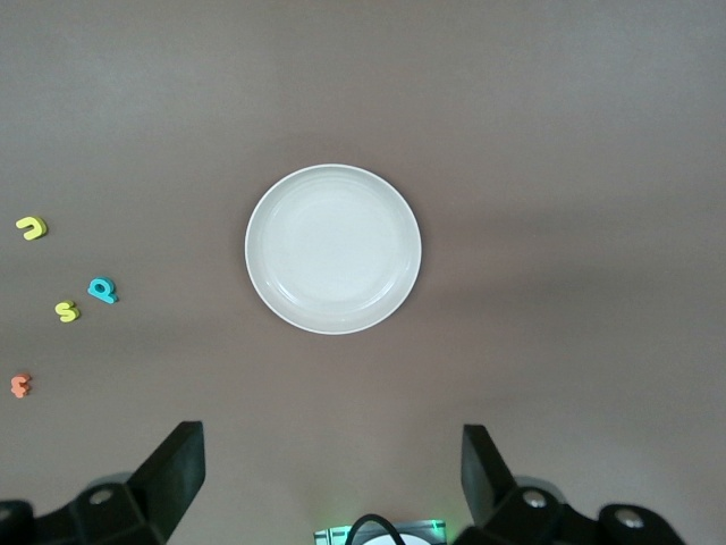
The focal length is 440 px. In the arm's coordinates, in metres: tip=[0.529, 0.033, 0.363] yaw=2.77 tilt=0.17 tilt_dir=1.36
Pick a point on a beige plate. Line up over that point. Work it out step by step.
Beige plate: at (332, 249)
Where the gripper would land: (344, 239)
Offset right in the picture ~ -0.014 m
Offset up in the picture ~ -0.011 m
Picture right, in the arm's axes = (cos(yaw), sin(yaw)) = (cos(2.77), sin(2.77)) = (-0.932, 0.363)
Picture up, in the arm's axes = (-sin(yaw), cos(yaw)) = (-0.363, -0.932)
Move = offset right * picture right + offset up * picture up = -0.014 * (-0.932, 0.363) + (-0.011) * (-0.363, -0.932) = (0.017, 0.005) m
New position = tip + move = (0.529, 0.033) + (0.017, 0.005) = (0.546, 0.038) m
Distance to move = sqrt(0.017**2 + 0.005**2) = 0.018 m
Lined up before moving (within 0.02 m)? 0.018 < 0.02, so yes
